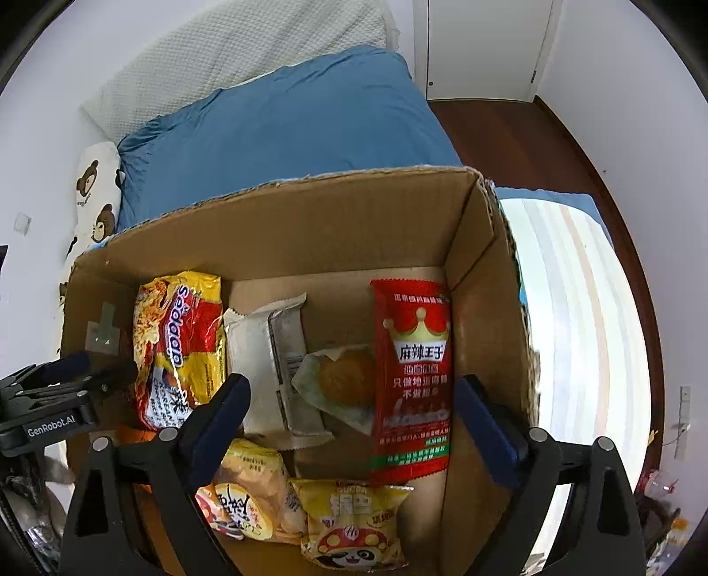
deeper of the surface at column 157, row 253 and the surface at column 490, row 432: surface at column 157, row 253
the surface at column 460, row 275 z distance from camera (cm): 15.8
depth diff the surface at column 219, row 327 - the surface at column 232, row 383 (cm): 12.0
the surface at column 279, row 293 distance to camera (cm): 22.0
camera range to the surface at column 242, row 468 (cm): 14.9
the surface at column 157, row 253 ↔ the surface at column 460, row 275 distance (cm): 21.5
